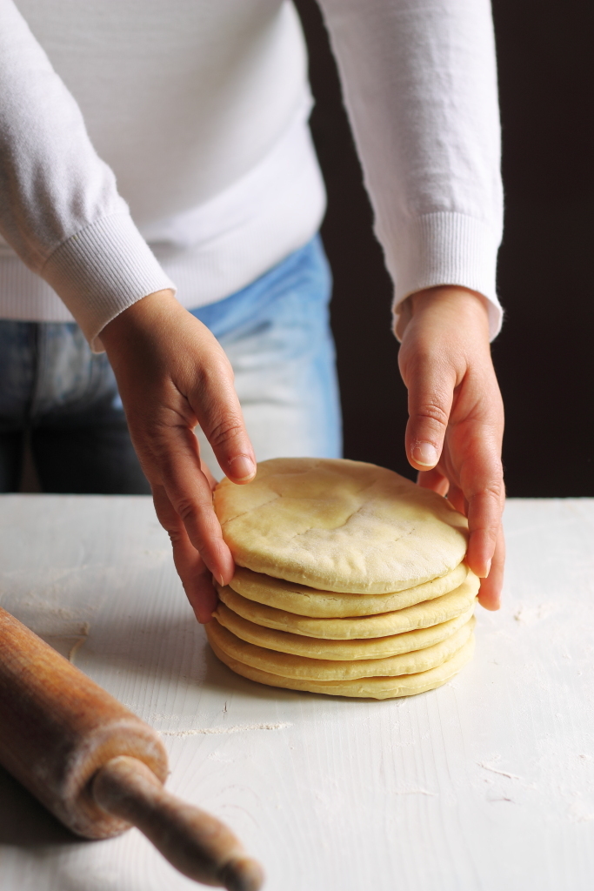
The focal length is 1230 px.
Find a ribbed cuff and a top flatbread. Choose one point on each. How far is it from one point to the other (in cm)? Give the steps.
Ribbed cuff: pixel (103, 273), depth ~ 73.8 cm
Top flatbread: pixel (339, 525), depth ~ 73.9 cm
Offset across the image ~ 20.7 cm
Depth offset = 73.9 - 73.8 = 0.1 cm
Total distance = sqrt(offset across the image**2 + depth offset**2) = sqrt(20.7**2 + 0.1**2) = 20.7 cm
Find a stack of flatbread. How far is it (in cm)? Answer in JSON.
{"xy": [343, 581], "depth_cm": 68.7}
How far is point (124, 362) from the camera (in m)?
0.73
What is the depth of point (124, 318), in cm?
73.9
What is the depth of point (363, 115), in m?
0.87
